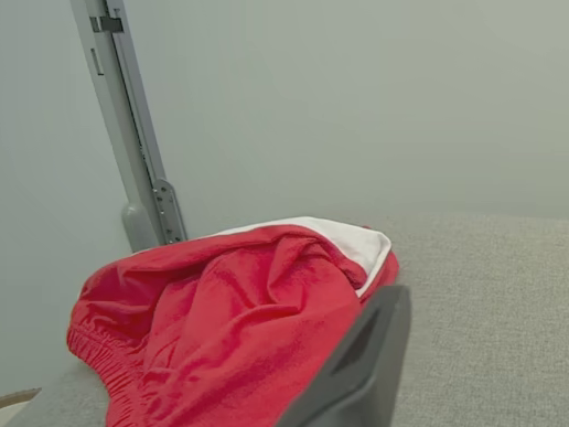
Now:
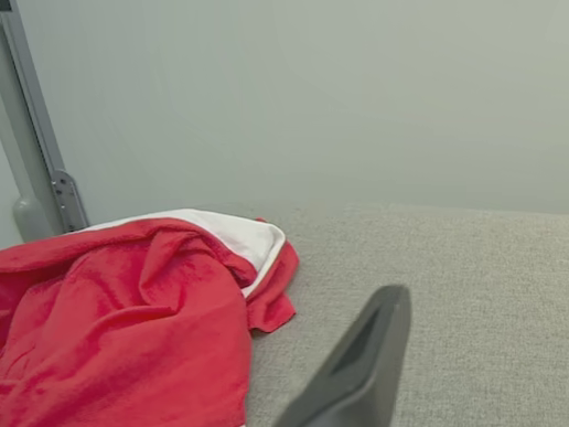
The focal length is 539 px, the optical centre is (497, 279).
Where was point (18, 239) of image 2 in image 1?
[129, 242]
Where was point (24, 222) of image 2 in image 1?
[132, 226]
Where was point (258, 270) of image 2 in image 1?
[368, 274]
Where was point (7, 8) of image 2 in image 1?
[119, 29]
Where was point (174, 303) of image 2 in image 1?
[298, 303]
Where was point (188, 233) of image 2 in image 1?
[308, 239]
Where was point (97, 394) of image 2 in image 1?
[240, 383]
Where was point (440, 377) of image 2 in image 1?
[540, 380]
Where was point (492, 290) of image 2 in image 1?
out of view
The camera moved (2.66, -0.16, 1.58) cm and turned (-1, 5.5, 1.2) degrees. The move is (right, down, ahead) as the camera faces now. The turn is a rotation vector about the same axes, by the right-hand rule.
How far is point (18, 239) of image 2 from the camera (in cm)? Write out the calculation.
Same point in image 1: (129, 242)
Lens distortion: too large to triangulate
Depth by eye ≈ 71.1 cm
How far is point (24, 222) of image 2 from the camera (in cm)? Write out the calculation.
Same point in image 1: (132, 226)
Lens distortion: too large to triangulate
Depth by eye ≈ 71.4 cm
